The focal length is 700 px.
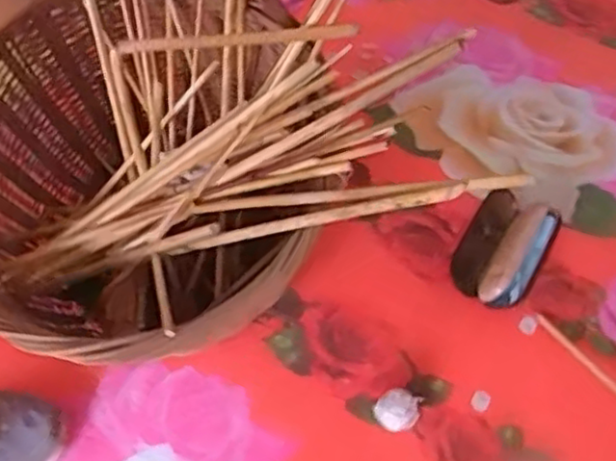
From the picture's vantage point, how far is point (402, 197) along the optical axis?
53.1cm

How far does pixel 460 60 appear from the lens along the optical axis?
1.07m

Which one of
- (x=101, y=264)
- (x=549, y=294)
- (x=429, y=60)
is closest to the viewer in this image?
(x=429, y=60)

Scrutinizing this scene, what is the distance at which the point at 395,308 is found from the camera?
0.88 m

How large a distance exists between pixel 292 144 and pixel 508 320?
360 mm

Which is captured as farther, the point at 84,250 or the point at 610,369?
the point at 610,369

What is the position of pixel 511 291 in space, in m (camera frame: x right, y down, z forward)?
(0.224, 0.067, 0.783)

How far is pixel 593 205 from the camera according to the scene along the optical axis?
0.91 meters

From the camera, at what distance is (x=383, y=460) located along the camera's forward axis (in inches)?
28.91

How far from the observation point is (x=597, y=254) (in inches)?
34.34

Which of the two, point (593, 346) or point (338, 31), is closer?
point (338, 31)

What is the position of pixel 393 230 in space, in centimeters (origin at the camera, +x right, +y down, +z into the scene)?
(10.9, -0.1, 89.7)

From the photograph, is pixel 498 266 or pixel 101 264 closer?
pixel 101 264

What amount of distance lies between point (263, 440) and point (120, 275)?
229mm

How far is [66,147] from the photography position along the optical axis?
862mm

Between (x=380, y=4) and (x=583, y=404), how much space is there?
2.326 ft

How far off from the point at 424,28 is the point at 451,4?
0.09 m

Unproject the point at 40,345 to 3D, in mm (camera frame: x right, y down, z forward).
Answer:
(-218, 94, 566)

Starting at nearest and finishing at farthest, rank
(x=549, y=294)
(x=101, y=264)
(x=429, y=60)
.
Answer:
1. (x=429, y=60)
2. (x=101, y=264)
3. (x=549, y=294)

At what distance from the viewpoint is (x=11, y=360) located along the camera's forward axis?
31.70 inches

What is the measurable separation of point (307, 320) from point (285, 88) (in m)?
0.30

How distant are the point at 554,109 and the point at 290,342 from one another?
20.72 inches

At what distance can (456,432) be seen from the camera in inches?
29.58
